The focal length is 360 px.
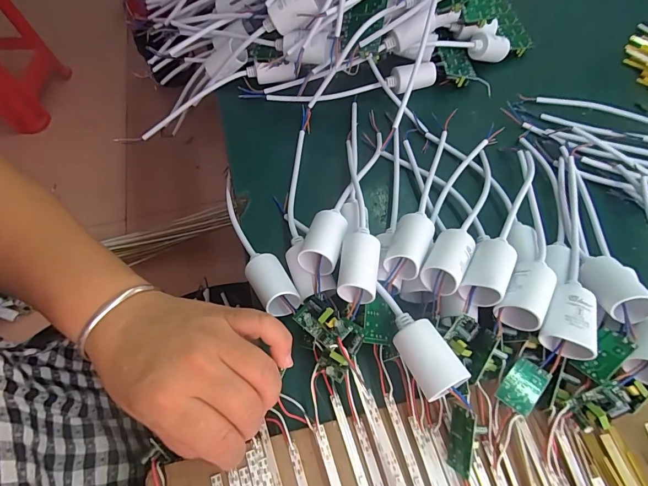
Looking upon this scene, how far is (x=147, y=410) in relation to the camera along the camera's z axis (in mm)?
189

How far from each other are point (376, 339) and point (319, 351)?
0.135 feet

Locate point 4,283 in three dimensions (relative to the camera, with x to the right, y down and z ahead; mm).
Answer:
(-217, 27, 247)

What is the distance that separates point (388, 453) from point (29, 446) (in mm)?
195

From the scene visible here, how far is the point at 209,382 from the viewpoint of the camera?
198 millimetres

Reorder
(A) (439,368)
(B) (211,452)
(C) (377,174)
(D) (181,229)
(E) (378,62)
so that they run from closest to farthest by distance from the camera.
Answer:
(B) (211,452)
(A) (439,368)
(C) (377,174)
(E) (378,62)
(D) (181,229)

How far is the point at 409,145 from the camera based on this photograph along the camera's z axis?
1.168 feet

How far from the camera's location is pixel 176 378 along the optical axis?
192 mm

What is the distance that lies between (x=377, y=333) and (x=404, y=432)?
0.213 feet

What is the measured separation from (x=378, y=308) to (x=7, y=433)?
216 mm

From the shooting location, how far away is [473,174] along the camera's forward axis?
1.151ft

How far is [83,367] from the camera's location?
286 mm

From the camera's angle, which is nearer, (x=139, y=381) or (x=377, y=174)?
(x=139, y=381)

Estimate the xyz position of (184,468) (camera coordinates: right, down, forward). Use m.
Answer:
(-0.087, 0.141, 0.227)

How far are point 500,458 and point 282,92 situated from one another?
0.383 meters

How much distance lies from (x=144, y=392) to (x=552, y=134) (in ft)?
1.370

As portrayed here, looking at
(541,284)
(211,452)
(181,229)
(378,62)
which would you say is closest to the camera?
(211,452)

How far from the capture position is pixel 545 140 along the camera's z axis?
0.373 metres

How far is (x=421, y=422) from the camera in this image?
0.241 metres

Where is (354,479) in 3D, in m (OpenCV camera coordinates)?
(0.019, 0.148, 0.227)

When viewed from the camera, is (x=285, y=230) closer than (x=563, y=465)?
No

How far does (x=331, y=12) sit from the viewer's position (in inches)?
13.06

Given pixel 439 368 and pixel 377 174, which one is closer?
pixel 439 368
